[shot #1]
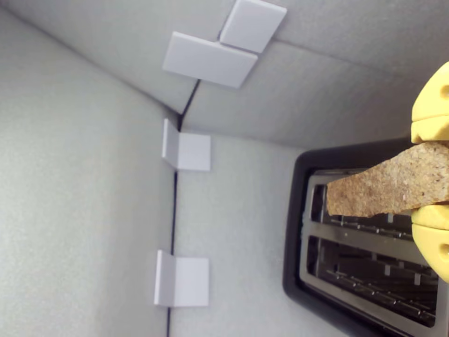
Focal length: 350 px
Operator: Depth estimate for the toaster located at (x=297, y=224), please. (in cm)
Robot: 51.3cm.
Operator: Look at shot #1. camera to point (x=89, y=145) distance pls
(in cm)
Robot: 43.5cm.
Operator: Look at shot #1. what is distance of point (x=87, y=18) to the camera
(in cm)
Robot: 43.3cm.
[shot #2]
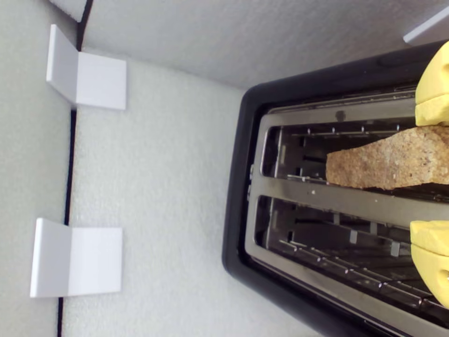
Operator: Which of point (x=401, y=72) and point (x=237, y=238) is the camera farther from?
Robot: Point (x=237, y=238).
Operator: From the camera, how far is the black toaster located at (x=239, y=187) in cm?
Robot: 39.1cm.
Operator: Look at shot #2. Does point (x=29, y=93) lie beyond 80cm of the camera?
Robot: Nope.
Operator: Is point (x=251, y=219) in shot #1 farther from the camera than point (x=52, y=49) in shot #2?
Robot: Yep.
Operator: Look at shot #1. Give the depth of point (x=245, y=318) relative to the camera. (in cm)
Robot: 53.1cm.
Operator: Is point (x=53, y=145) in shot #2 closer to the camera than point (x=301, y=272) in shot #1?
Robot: Yep.
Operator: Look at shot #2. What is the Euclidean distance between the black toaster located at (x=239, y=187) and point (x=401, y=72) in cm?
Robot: 20.3cm.
